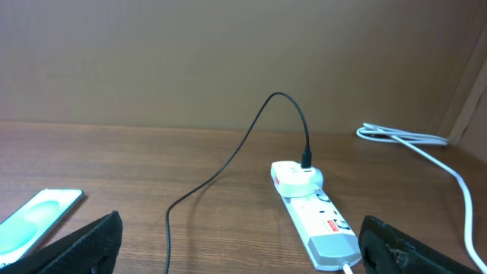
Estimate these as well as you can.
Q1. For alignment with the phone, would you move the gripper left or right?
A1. The side of the gripper that the phone is on is the left.

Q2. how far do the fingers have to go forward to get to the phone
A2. The forward distance from the fingertips along the tool axis to the phone is 16.4 cm.

